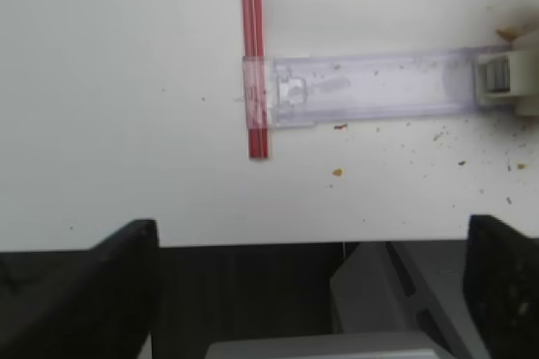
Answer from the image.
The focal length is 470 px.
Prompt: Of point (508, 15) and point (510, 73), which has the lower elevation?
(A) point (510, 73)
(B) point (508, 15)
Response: B

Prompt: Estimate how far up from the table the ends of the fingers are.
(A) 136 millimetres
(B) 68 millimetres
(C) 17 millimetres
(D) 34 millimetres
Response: A

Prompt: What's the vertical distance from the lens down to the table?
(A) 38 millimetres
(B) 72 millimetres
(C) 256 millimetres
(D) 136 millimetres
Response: C

